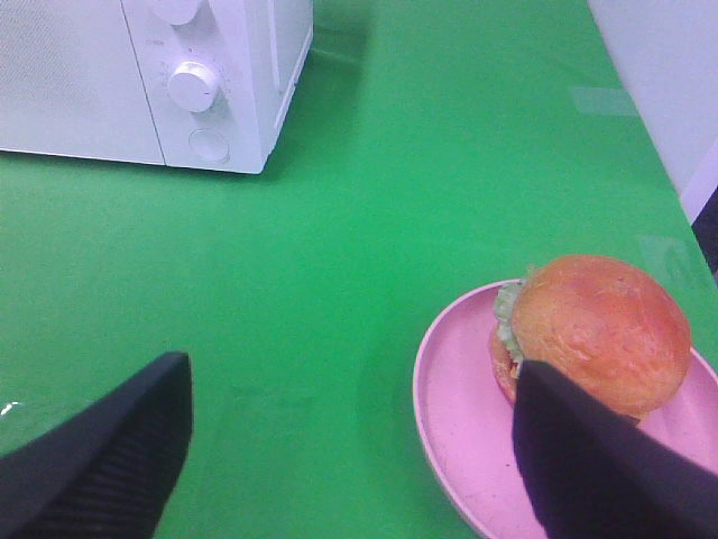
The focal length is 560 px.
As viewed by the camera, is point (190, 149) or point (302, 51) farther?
point (302, 51)

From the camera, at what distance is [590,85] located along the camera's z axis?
26.35 inches

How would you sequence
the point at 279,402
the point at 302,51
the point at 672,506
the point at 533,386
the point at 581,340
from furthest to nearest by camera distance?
the point at 302,51
the point at 279,402
the point at 581,340
the point at 533,386
the point at 672,506

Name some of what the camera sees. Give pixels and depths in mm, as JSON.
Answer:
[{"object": "pink plate", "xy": [460, 414], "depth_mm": 370}, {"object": "burger", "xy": [594, 326], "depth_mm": 305}]

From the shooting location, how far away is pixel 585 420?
9.2 cm

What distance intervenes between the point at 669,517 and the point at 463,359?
334 millimetres

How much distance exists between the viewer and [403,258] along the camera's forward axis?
1.550 ft

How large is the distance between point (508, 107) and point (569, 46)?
0.576ft

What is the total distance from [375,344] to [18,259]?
0.981 feet

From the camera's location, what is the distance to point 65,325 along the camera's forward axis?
418 mm

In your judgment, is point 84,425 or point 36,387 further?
point 36,387

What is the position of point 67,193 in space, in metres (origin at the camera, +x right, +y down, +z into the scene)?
(-0.265, -0.050, 0.516)

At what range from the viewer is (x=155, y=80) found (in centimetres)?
45.4

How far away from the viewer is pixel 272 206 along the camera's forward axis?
511mm

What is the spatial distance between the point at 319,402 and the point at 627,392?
0.622 ft

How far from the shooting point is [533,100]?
0.645 meters

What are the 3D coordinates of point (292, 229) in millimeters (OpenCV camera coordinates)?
(-59, -17, 492)

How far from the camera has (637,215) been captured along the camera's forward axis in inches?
20.45
